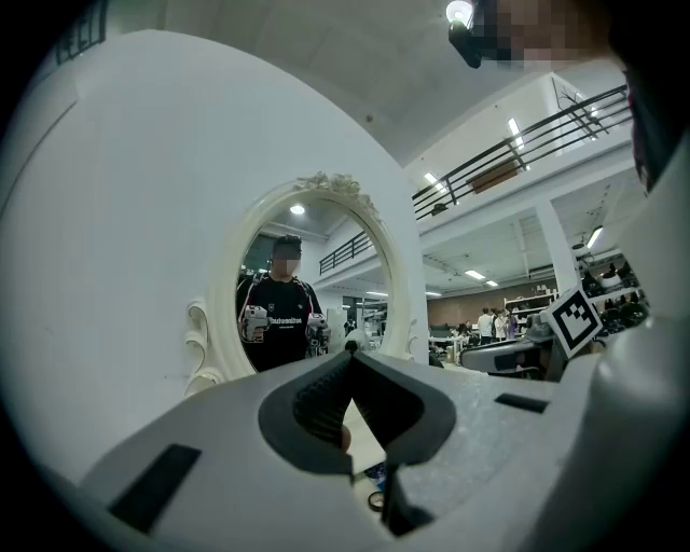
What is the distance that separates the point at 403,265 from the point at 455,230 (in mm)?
2371

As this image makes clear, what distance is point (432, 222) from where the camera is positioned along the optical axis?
253.8 cm

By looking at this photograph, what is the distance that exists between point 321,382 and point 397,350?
0.462 meters

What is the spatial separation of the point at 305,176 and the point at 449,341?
552.7cm

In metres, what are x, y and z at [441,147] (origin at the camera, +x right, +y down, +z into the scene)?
(2.407, -3.241, 3.177)

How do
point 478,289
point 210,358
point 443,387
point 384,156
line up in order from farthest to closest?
point 478,289, point 384,156, point 210,358, point 443,387

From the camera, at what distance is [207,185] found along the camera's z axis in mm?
281

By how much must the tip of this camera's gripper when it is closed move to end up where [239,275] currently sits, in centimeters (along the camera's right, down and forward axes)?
(-23.0, -5.0, 19.3)

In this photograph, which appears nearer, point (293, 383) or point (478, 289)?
point (293, 383)

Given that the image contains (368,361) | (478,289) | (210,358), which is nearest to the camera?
(368,361)

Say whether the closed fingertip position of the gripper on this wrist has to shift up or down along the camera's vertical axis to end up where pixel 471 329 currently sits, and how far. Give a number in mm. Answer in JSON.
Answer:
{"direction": "down", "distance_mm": 2035}

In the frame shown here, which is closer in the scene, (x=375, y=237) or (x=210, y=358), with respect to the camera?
(x=210, y=358)

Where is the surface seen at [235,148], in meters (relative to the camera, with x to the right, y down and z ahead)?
(-0.302, -0.343, 0.325)

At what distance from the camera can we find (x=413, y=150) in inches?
124.58

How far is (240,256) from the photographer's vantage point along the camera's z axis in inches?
11.82

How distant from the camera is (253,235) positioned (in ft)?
1.073

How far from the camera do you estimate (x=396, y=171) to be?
81.8cm

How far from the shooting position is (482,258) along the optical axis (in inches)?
130.56

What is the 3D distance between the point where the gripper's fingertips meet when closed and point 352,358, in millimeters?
11

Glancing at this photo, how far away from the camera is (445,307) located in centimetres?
563.5

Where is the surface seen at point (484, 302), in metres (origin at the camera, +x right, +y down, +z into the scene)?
(5.195, 1.074, 5.034)

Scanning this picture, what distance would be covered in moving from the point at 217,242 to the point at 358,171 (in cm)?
54.8

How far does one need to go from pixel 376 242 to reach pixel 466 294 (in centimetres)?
679.2

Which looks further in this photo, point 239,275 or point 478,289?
point 478,289

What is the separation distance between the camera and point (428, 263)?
3545mm

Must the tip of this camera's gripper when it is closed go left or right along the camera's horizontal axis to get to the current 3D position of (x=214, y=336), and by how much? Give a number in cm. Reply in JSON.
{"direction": "left", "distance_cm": 24.7}

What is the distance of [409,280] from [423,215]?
327.8 centimetres
